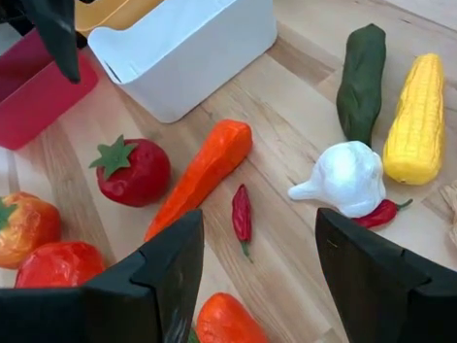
Prompt: If I wanted my jaws lined up with the small red chili seen at (379,217), how far would I slide sideways?
[A] 9.9 cm to the right
[B] 9.9 cm to the left
Response: A

Prompt: If I wanted my jaws lined up with the corn cob, how far would I slide sideways?
[A] 12.2 cm to the left
[B] 12.2 cm to the right
Response: B

Prompt: If I wanted my jaws lined up with the carrot seen at (227,147), how far would I slide sideways?
Response: 1.3 cm to the left

Prompt: How far ahead, along the approach direction, is the corn cob from the gripper fingers?
[A] 12.3 cm
[B] 24.7 cm
Response: A

Prompt: What's the range from the camera to the small red chili seen at (379,217)?
[A] 2.5 cm
[B] 23.0 cm
[C] 11.0 cm
[D] 5.3 cm
Response: B

